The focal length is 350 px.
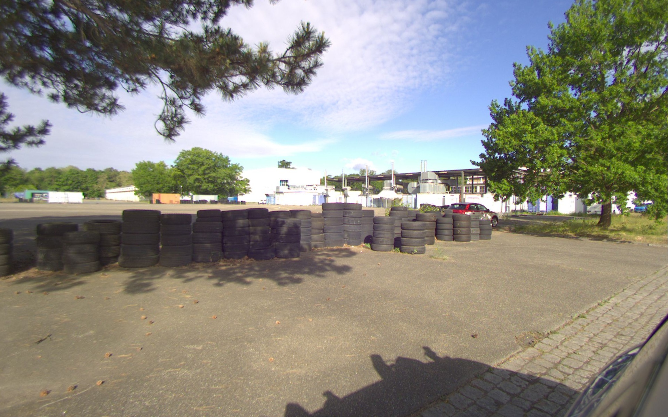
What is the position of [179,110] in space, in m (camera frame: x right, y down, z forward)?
(-1.92, -1.16, 4.41)

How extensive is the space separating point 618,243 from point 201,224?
1485 cm

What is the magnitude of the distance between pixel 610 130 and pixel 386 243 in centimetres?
1331

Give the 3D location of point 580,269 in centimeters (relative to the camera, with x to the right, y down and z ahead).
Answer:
(539, 135, 740)

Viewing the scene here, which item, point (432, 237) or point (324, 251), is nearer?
point (324, 251)

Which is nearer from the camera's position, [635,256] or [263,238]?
[263,238]

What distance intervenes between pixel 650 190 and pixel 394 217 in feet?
32.8

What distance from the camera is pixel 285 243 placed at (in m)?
8.39

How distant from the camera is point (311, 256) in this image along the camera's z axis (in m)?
8.45

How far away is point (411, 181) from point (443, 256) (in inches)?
2437

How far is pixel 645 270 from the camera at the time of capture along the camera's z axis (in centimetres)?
766

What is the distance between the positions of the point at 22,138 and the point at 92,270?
433 centimetres

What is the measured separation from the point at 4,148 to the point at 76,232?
3519mm

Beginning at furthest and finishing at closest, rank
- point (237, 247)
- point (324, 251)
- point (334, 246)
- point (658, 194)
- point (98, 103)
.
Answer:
point (658, 194), point (334, 246), point (324, 251), point (237, 247), point (98, 103)

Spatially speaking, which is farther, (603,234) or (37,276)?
(603,234)

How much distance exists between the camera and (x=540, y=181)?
16458 mm

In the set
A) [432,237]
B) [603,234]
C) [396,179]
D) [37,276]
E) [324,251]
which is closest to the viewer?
[37,276]

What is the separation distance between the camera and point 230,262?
7805mm

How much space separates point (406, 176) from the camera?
7415 centimetres

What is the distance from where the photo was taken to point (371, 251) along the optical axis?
930 cm

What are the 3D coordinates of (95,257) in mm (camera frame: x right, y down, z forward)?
(-4508, 977, 6647)

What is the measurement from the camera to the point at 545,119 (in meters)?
15.9

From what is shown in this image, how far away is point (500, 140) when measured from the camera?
1511 centimetres
